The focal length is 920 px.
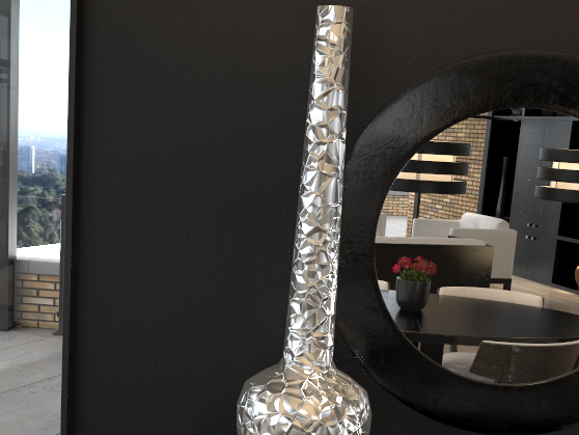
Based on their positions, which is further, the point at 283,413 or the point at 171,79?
the point at 171,79

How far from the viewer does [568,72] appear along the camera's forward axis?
8.31ft

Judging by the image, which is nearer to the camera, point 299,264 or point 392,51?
point 299,264

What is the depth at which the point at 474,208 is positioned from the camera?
259cm

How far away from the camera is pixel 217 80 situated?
262 cm

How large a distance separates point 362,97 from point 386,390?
0.84 m

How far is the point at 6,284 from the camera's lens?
2707mm

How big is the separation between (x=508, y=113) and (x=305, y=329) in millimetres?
847

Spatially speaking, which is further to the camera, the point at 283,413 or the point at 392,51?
the point at 392,51

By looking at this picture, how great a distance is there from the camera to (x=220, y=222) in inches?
105

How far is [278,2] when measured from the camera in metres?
2.59

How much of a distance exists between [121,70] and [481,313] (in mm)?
1231

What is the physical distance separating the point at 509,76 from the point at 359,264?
643mm

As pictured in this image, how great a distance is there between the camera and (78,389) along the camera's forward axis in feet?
8.95

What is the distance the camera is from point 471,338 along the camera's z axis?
8.60 feet

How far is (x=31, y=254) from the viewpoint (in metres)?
2.69

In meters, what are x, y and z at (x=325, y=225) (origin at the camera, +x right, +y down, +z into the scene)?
(0.09, 0.02, 2.22)

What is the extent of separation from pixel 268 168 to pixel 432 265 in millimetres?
538

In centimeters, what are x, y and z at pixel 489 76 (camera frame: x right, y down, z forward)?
(53, -37, 255)

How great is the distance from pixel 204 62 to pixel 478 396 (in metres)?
1.23

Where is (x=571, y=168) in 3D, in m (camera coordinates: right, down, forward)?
(0.76, -0.13, 2.56)
